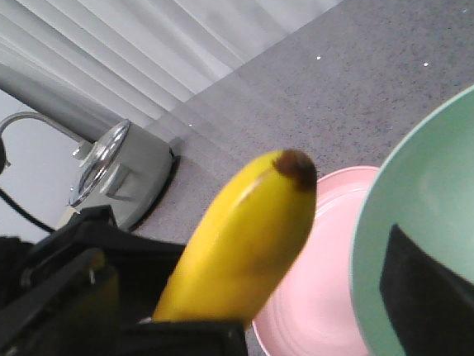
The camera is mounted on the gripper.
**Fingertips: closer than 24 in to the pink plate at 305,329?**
yes

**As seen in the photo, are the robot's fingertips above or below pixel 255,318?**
above

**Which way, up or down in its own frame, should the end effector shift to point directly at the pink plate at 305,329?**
down

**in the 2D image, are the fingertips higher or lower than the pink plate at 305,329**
higher

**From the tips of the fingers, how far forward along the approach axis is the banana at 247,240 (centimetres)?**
0.7 cm

